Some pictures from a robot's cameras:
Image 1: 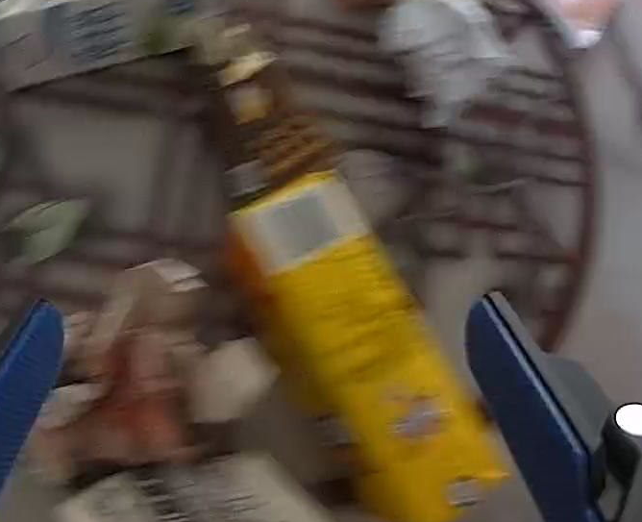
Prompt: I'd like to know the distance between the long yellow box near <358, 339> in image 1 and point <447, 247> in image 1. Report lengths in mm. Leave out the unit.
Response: 107

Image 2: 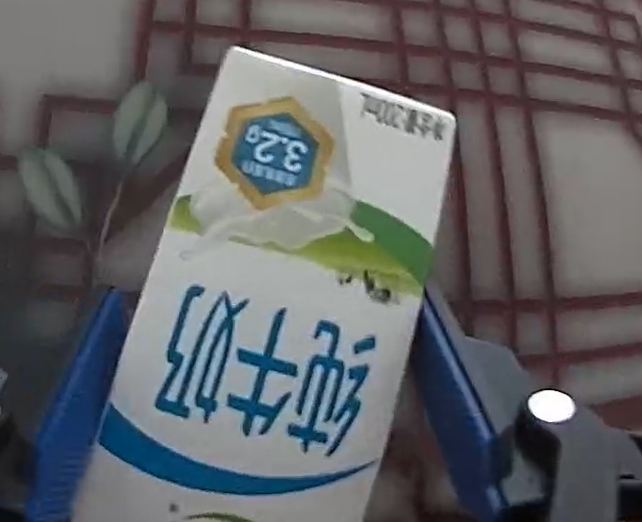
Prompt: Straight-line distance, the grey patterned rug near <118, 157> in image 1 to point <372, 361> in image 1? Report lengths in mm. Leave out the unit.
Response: 151

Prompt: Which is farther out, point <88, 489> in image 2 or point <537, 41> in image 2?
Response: point <537, 41> in image 2

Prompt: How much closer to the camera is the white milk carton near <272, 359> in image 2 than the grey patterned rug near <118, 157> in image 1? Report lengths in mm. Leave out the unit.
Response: 156

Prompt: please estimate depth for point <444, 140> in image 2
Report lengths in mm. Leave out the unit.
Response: 119

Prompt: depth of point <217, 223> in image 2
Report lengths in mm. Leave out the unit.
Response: 107

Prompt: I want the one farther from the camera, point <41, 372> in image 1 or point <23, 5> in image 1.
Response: point <23, 5> in image 1

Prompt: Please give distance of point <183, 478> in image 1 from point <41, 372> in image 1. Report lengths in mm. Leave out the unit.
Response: 120

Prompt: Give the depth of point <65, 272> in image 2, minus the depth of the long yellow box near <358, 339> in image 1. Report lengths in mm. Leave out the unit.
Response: -60

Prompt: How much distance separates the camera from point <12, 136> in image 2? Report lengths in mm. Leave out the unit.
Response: 141

